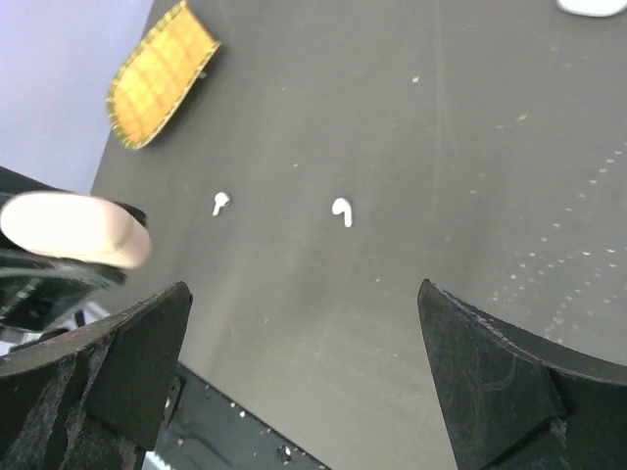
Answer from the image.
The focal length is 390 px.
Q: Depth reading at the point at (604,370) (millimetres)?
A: 71
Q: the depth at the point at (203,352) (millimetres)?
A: 480
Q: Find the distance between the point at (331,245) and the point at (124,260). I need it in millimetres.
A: 274
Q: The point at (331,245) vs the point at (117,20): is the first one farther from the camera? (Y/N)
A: N
